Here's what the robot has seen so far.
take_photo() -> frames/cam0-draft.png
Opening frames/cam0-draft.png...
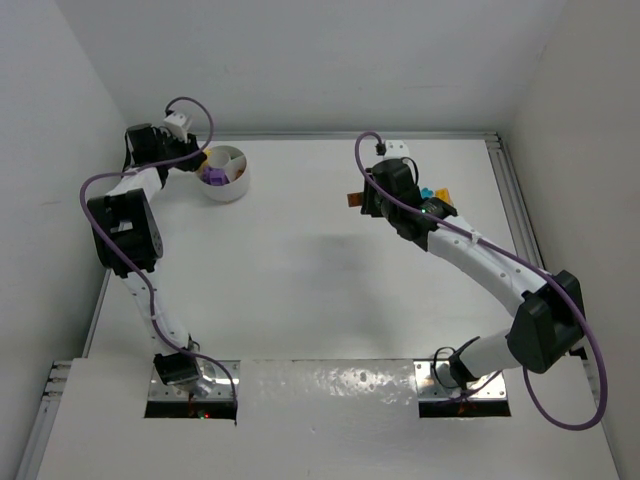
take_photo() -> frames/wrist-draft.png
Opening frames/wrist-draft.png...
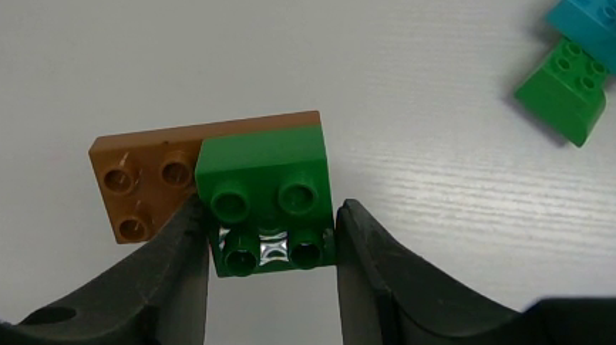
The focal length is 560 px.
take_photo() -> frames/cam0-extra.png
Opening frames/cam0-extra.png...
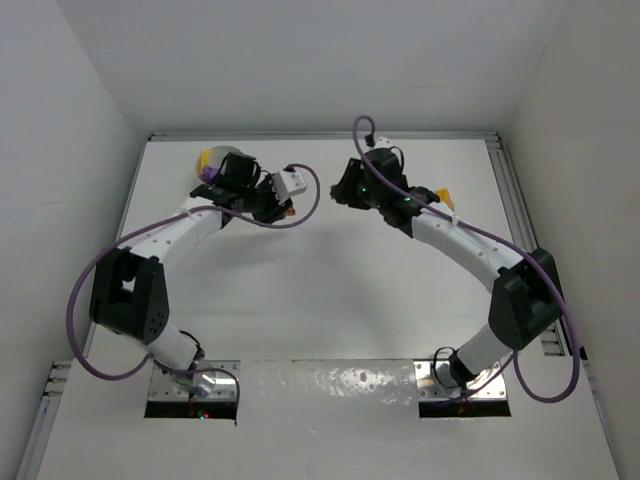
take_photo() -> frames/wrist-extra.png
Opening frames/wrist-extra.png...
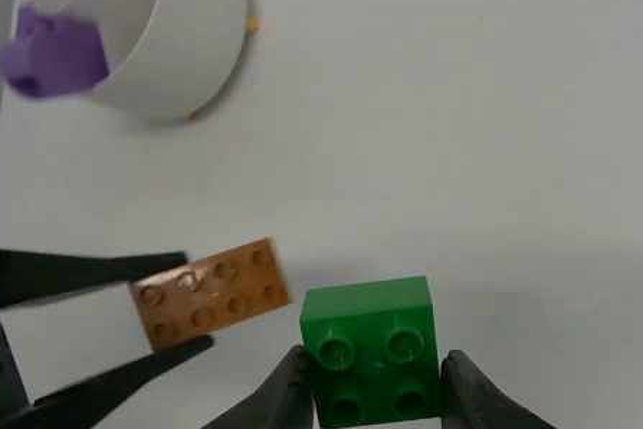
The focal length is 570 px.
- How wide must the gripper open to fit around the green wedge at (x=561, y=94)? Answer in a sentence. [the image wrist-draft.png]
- My estimate is 1.7 in.
